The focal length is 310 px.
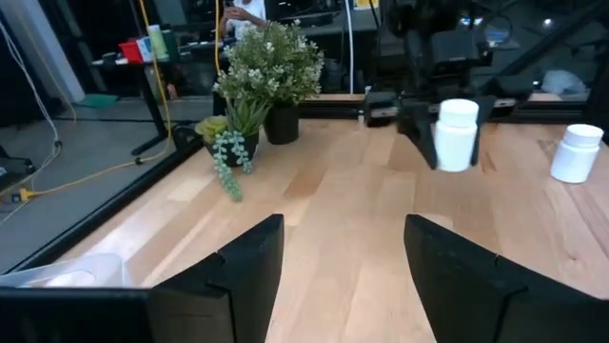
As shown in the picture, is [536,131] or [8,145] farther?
[8,145]

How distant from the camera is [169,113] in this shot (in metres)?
3.548

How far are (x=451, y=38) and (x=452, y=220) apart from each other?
0.690 feet

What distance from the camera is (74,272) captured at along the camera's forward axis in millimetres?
272

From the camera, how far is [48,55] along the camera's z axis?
369.7 cm

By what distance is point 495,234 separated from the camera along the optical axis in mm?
352

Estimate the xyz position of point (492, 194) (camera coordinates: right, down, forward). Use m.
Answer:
(0.249, 0.027, 0.413)

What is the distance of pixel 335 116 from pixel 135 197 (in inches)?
17.04

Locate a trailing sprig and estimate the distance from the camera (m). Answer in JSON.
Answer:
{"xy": [229, 179], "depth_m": 0.499}

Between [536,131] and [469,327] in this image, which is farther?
[536,131]

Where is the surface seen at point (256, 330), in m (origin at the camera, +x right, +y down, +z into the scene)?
(-0.013, 0.038, 0.076)

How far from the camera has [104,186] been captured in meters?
2.310

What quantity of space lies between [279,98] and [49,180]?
111.57 inches

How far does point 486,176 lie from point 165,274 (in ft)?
1.488

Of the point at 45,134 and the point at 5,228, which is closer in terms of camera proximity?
the point at 5,228

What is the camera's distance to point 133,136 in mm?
3126

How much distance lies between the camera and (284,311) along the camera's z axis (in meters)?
0.297

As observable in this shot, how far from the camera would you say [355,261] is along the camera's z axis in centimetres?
34.0
